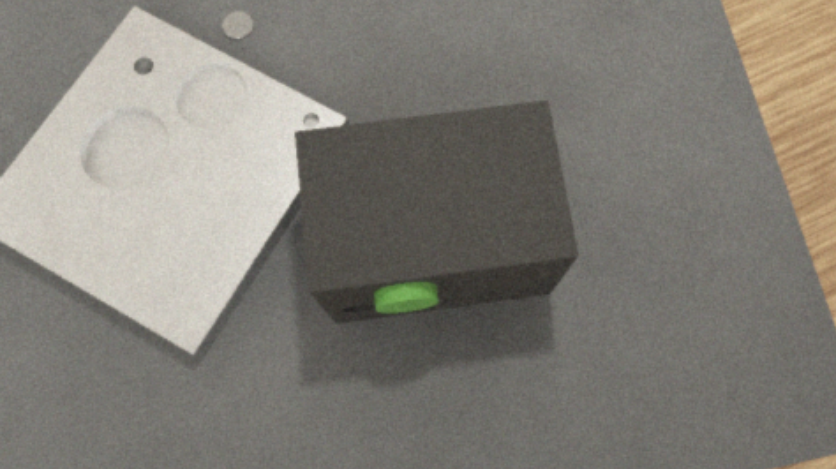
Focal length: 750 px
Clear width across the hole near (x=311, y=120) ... 0.009 meters
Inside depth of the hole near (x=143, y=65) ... 0.013 meters
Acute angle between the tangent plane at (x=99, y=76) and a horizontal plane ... 0°
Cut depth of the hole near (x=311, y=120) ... 0.006 meters
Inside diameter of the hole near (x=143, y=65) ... 0.011 meters
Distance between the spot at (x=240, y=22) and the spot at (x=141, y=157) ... 0.101 meters
